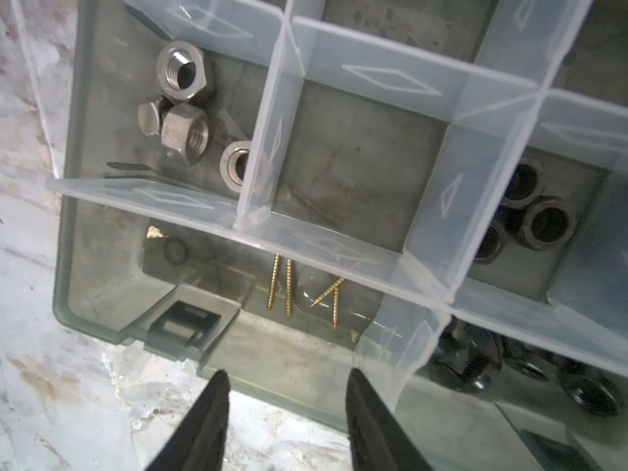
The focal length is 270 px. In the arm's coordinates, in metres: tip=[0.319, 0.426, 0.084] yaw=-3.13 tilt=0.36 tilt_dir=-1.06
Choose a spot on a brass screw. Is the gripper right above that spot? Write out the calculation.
Brass screw: pixel (271, 290)
Going straight down, the gripper lands at: (304, 308)
Gap right in the picture ≈ -0.019 m
Gap up in the picture ≈ 0.010 m
Picture right, in the arm's axes = (cos(yaw), sin(yaw)) = (cos(-3.13), sin(-3.13)) = (-1.000, -0.012)
Picture up, in the arm's axes = (-sin(yaw), cos(yaw)) = (0.012, -1.000)
Move = gap right × picture right + gap up × picture up = -0.019 × (-1.000, -0.012) + 0.010 × (0.012, -1.000) = (0.019, -0.010) m
New position = tip + move = (0.319, 0.426) + (0.019, -0.010) = (0.338, 0.416) m
Length of the move = √(0.019² + (-0.010)²) = 0.021 m
Lined up (within 0.02 m)? 0.021 ≥ 0.02, so no
